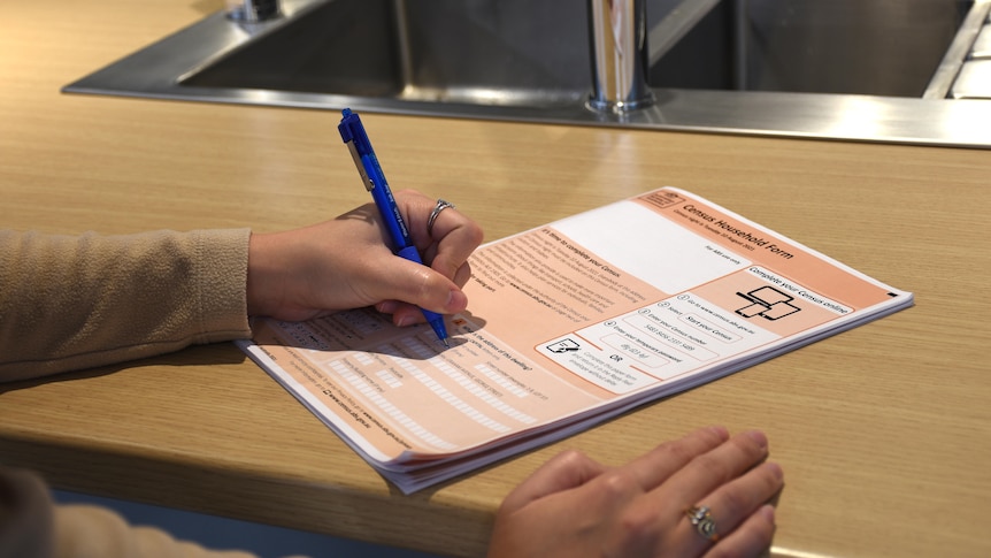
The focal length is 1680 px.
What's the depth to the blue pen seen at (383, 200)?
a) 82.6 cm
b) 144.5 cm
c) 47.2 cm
a)

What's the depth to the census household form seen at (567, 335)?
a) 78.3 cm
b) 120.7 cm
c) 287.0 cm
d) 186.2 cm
a)

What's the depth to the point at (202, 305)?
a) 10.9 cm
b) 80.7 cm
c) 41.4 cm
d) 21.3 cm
b)

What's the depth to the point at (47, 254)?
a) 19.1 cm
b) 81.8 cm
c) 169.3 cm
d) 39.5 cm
b)

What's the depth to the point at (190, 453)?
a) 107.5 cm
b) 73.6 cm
b)

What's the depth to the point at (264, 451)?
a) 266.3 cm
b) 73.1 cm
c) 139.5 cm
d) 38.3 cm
b)

